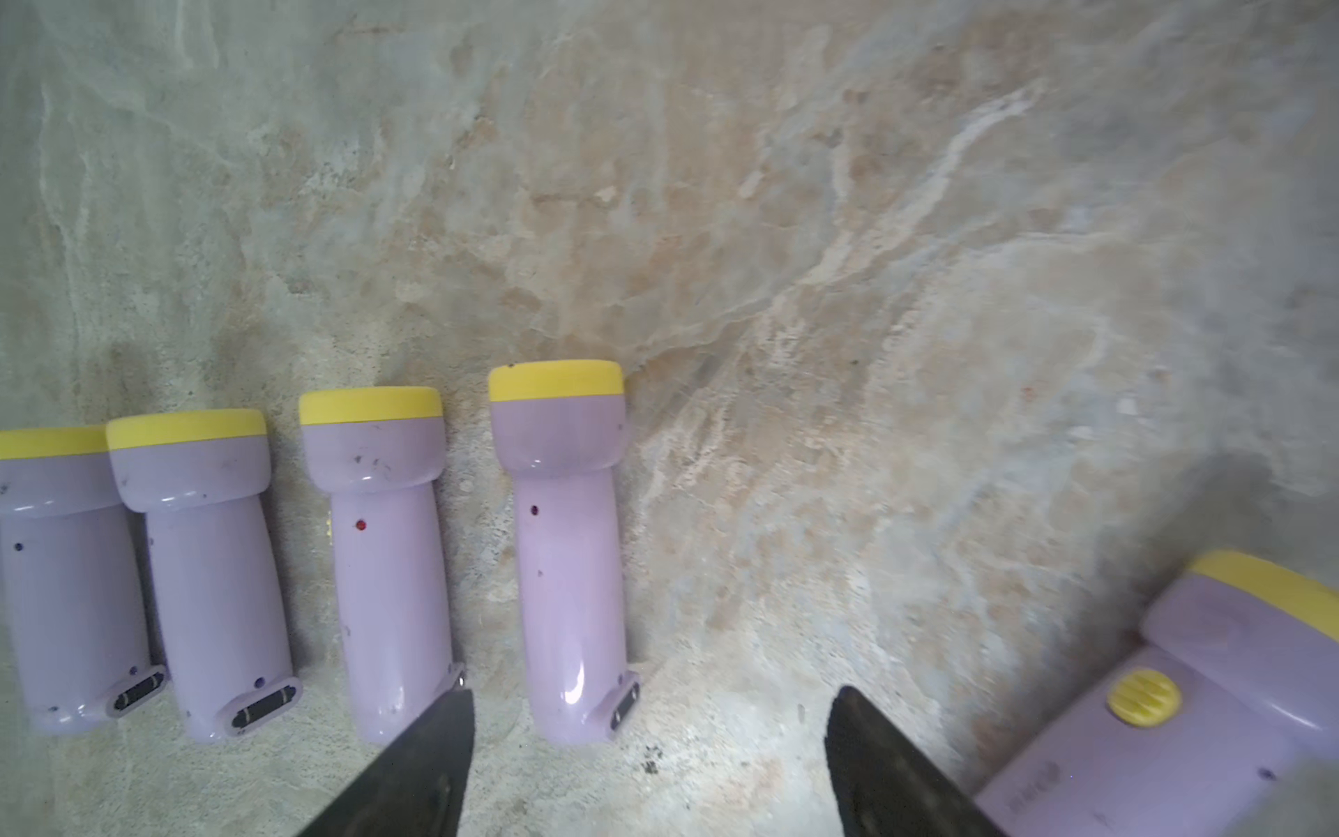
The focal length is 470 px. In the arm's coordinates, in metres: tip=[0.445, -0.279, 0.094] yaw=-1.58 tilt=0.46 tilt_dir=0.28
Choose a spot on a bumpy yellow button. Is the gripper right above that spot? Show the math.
Bumpy yellow button: pixel (1141, 702)
Going straight down, the gripper lands at: (682, 574)
Offset right in the picture ≈ 0.138 m
Offset up in the picture ≈ -0.024 m
Picture right, in the arm's axes = (cos(yaw), sin(yaw)) = (cos(-1.58), sin(-1.58)) = (-0.009, -1.000)
Picture up, in the arm's axes = (-sin(yaw), cos(yaw)) = (1.000, -0.009)
Move = offset right * picture right + offset up * picture up = 0.138 * (-0.009, -1.000) + (-0.024) * (1.000, -0.009) = (-0.025, -0.138) m
New position = tip + move = (0.445, -0.279) + (-0.025, -0.138) = (0.420, -0.417) m
Distance to move = sqrt((-0.025)^2 + (-0.138)^2) = 0.140 m
Lined up (within 0.02 m)? 0.140 >= 0.02, so no
